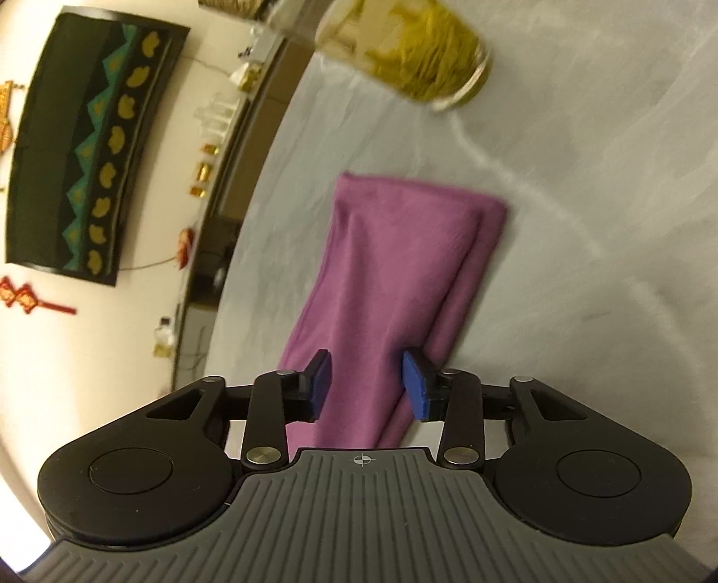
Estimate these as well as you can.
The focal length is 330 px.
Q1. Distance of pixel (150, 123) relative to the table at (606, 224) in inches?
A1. 70.0 in.

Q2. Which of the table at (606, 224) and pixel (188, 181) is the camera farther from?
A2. Pixel (188, 181).

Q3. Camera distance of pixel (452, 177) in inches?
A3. 5.5 in.

